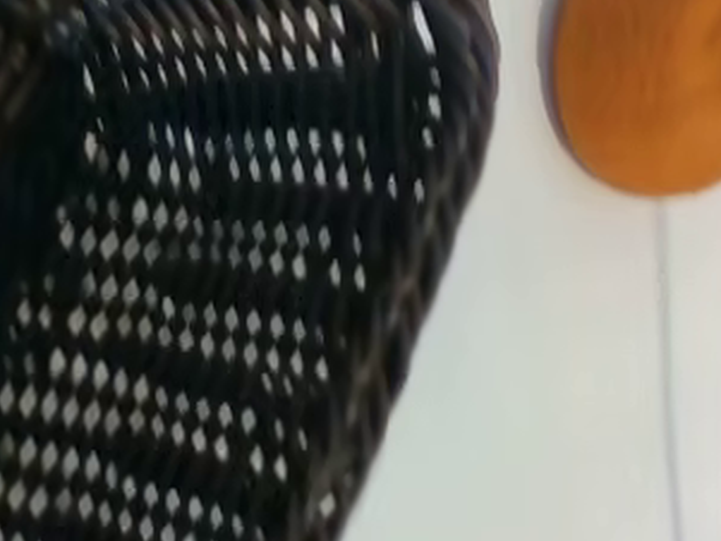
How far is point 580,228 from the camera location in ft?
1.527

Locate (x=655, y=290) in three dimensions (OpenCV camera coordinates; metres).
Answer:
(0.117, 0.008, 0.512)

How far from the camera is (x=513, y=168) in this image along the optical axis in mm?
429

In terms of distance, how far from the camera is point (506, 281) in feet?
1.420

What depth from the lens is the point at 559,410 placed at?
46.9 cm

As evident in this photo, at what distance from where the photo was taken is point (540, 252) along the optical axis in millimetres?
447

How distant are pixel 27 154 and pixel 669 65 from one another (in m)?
0.214

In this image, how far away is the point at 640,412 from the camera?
20.29 inches

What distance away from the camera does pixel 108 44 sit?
0.960 feet

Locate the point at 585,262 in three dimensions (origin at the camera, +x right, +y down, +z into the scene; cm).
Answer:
(8.2, -0.3, 47.0)

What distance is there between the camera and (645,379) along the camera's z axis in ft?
1.692

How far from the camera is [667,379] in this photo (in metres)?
0.528

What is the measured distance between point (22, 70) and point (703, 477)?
0.384 meters

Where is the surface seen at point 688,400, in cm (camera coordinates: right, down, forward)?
(13.9, 5.6, 54.6)
